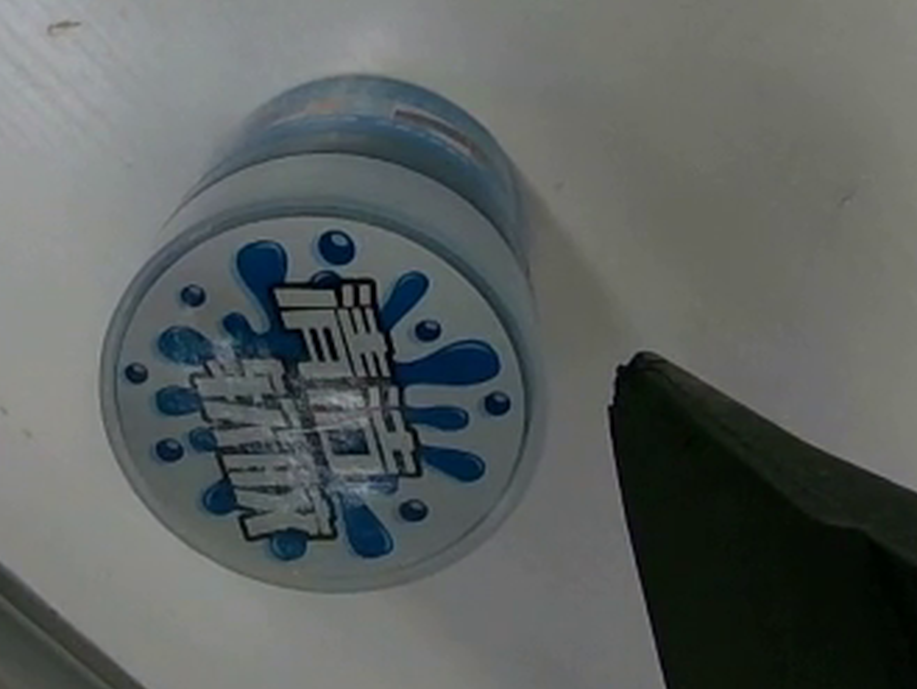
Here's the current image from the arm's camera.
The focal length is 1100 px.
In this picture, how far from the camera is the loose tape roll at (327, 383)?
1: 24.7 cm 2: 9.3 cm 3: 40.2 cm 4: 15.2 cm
4: 15.2 cm
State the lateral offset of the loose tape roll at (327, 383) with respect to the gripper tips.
0.5 cm to the right.
